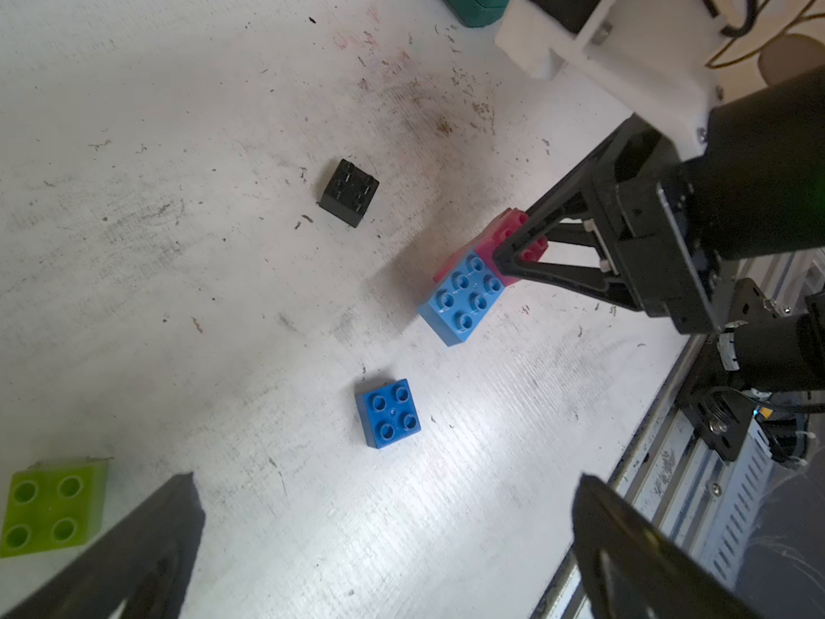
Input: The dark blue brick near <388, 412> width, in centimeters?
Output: 3 cm
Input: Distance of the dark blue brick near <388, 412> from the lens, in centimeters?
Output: 23 cm
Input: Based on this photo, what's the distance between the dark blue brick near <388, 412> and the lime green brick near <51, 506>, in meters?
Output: 0.17 m
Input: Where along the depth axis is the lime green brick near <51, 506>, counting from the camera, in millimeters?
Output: 167 mm
